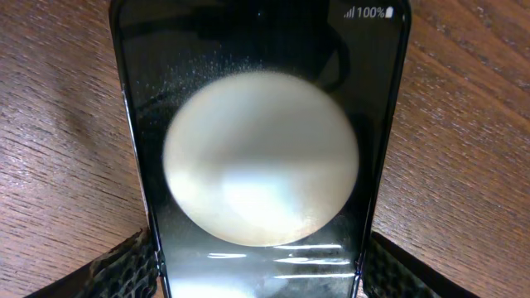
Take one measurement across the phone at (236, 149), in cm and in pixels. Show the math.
Real size ~ 7.1 cm
Edge pixels: (135, 149), (385, 149)
Size in pixels = 385 - 135 = 250 px
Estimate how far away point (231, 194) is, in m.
0.08
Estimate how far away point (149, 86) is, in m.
0.07
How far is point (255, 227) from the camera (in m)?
0.08
